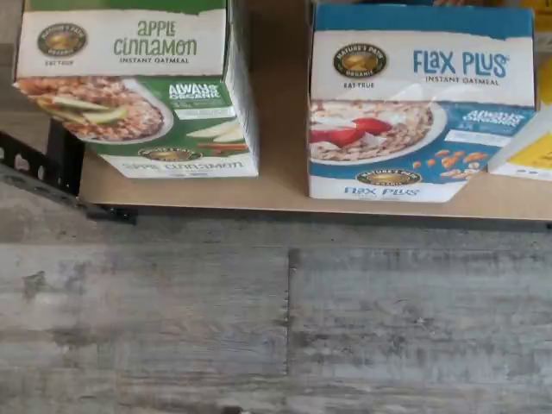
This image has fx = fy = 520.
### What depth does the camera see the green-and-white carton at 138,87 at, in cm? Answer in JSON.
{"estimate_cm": 30.3}

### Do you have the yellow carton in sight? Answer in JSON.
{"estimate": true}

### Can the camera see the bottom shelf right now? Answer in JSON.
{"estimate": true}

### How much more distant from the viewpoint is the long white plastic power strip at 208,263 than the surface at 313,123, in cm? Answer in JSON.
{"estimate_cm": null}

